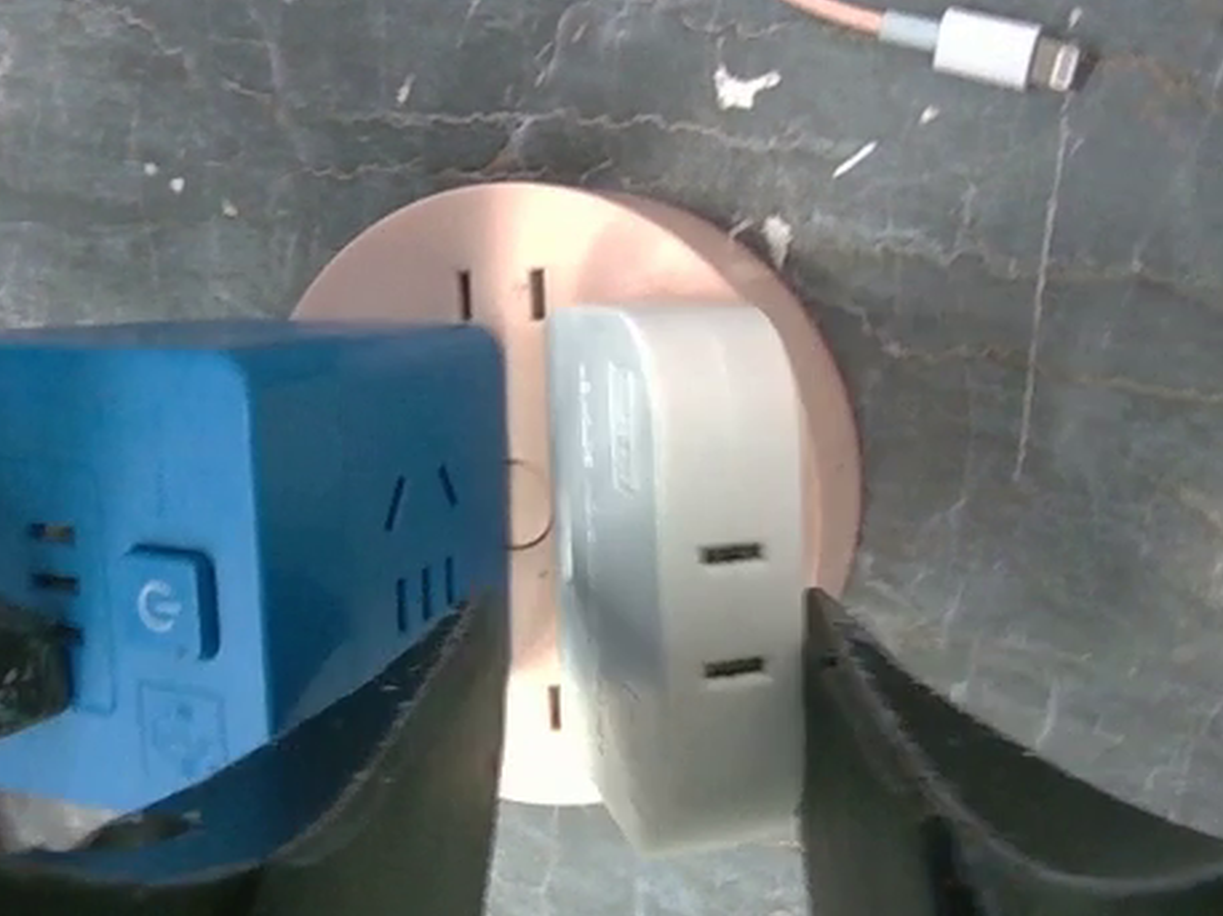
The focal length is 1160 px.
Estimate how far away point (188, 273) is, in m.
0.234
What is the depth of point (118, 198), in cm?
23.8
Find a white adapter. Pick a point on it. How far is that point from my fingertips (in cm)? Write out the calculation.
Where the fingertips would meet: pixel (644, 612), depth ≈ 15.0 cm
White adapter: pixel (674, 383), depth ≈ 12.8 cm
Ahead = object depth - fingertip depth = 12.8 - 15.0 = -2.2 cm
Right of the fingertips ≈ 0.4 cm
Down from the fingertips ≈ -2.8 cm
Straight-line distance = √(ahead² + right² + down²) = √((-2.2)² + 0.4² + (-2.8)²) = 3.6 cm
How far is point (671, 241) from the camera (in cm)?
16.7
